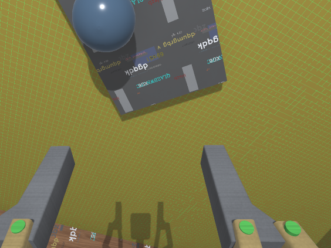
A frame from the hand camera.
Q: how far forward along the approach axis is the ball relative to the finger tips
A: 14.9 cm
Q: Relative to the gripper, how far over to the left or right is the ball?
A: 3.7 cm to the left
